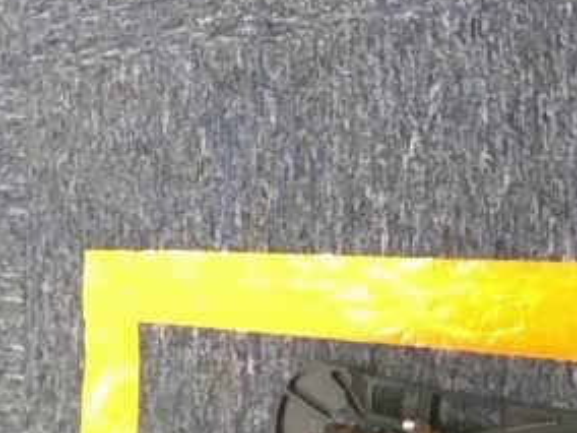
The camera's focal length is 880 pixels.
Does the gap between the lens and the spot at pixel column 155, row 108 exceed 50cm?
Yes
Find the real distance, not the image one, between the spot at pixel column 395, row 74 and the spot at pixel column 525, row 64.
Looks like 9.9cm.
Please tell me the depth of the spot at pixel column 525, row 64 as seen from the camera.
It's about 68.8cm away.
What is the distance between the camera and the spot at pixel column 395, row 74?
Depth: 73.7cm.
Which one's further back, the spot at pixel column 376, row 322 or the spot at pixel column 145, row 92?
The spot at pixel column 145, row 92, it's more distant.
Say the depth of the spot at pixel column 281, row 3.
It's about 79.0cm away.
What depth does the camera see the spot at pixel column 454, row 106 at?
I'd estimate 71.4cm.
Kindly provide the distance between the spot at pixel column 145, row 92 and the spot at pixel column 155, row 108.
It comes to 2.2cm.
